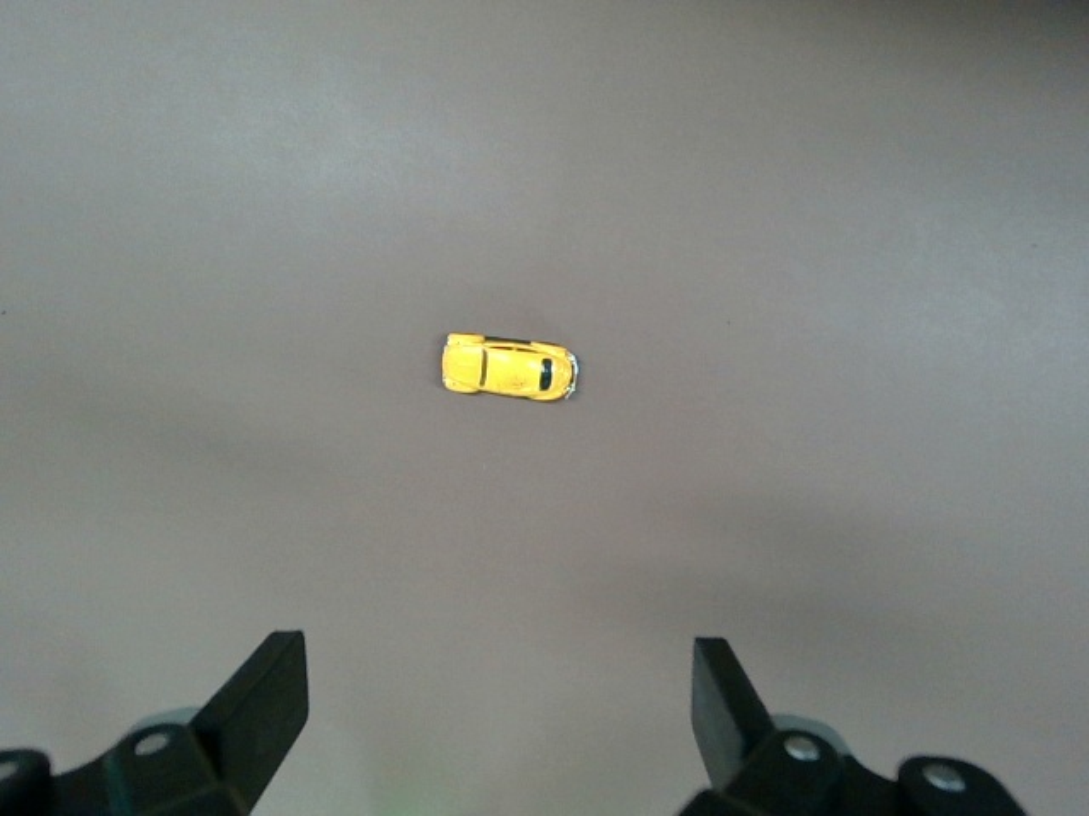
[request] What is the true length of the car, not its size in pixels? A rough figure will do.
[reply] 11 cm.
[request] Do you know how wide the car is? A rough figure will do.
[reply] 5 cm.
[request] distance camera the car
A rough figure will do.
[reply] 52 cm.
